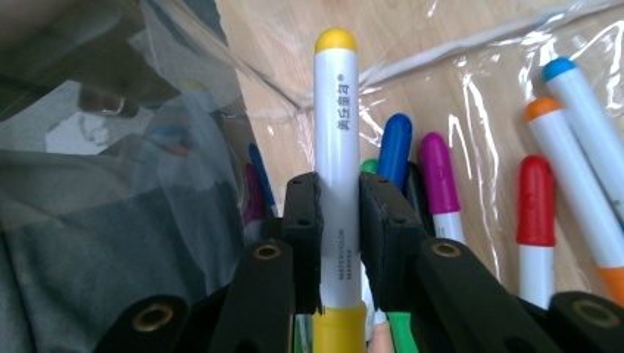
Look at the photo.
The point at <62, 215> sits 0.25 meters from the camera.
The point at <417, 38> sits 0.21 meters from the camera.
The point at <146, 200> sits 0.28 meters from the camera.
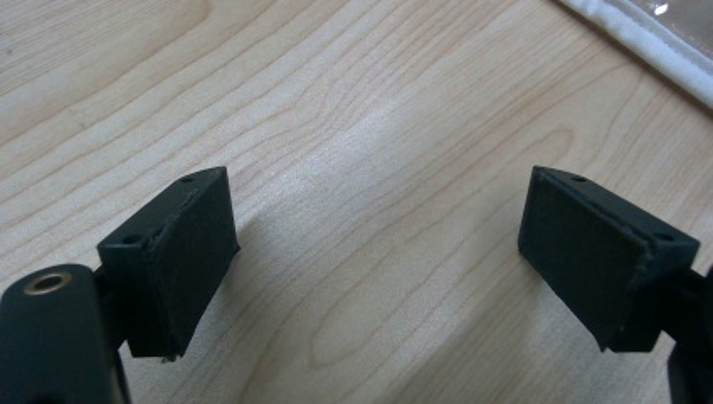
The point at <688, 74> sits 0.12 meters from the camera.
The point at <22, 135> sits 0.11 meters from the camera.
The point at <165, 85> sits 0.12 meters from the camera.
